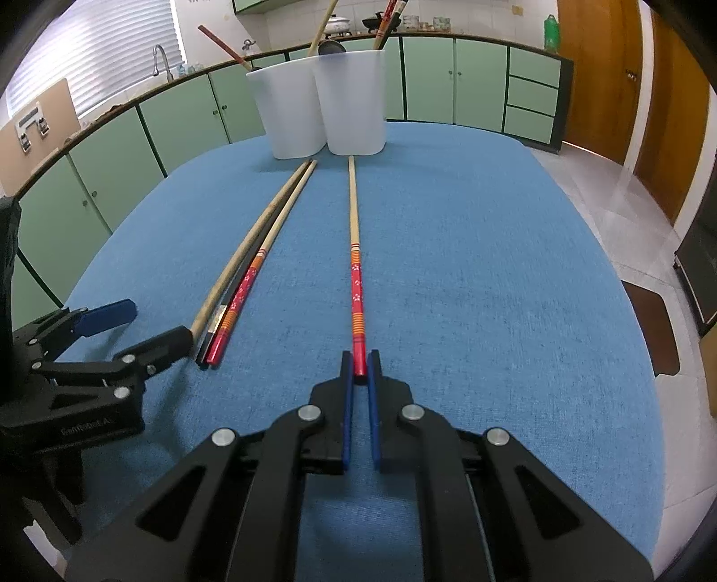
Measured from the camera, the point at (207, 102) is 111 cm away.
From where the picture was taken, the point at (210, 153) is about 40 cm away.
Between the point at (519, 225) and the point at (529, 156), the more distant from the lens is the point at (529, 156).
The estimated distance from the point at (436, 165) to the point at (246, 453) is 28 cm.
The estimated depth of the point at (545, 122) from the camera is 130 cm.
